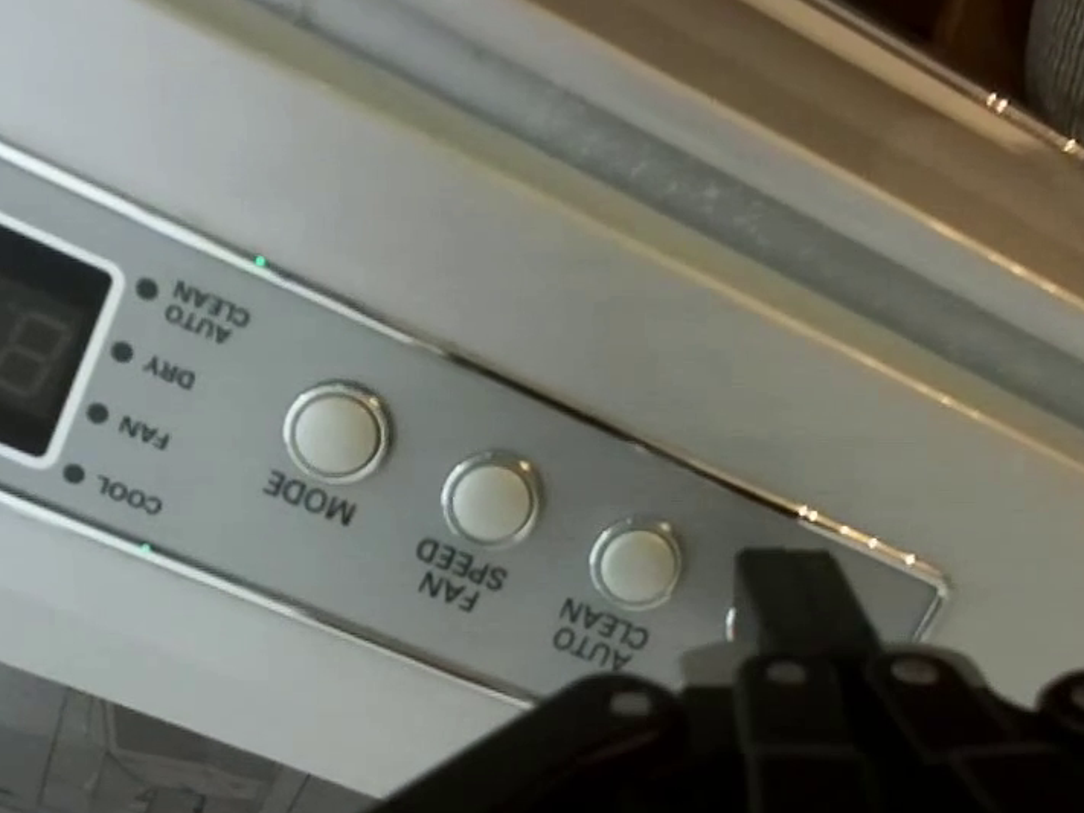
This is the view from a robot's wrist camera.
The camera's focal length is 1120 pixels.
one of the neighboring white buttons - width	0.6 in
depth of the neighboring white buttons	6.8 in
